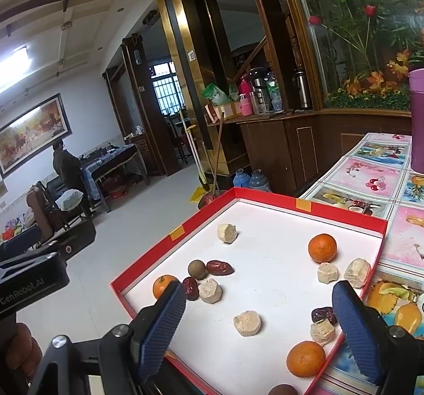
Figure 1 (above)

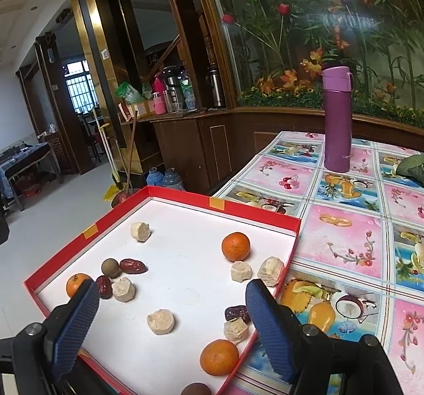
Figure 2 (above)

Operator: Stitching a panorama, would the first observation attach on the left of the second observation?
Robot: yes
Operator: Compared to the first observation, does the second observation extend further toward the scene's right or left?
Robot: right
